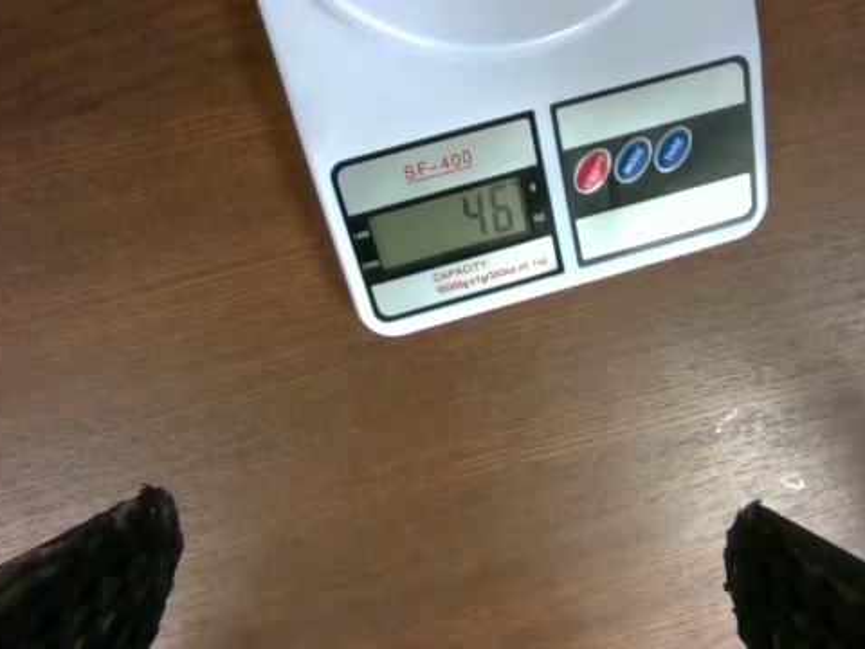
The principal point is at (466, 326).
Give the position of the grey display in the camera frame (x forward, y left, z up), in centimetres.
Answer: (19.7, -0.3, 3.7)
